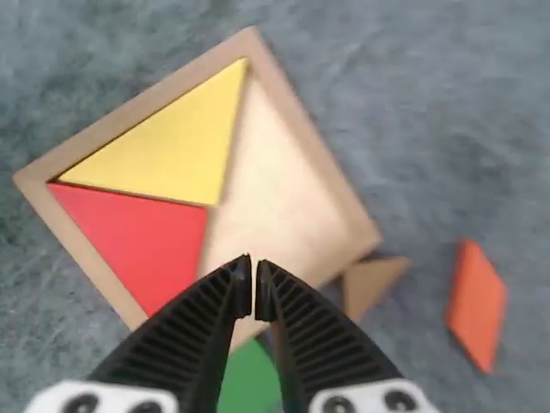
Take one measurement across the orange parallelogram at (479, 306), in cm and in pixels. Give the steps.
True size ~ 3.0 cm
Opposite edges: (450, 300), (504, 311)
Apparent size = sqrt((504 - 450)**2 + (311 - 300)**2) = 55 px
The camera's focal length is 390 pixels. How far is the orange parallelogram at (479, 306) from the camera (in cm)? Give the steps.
Distance = focal length * true size / apparent size = 390 * 3.0 / 55 = 21.3 cm
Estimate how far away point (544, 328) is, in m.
0.225
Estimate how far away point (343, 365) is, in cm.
8.5
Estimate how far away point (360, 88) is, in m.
0.202
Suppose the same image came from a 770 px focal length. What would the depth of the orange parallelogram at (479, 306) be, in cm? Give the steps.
Distance = focal length * true size / apparent size = 770 * 3.0 / 55 = 42.0 cm
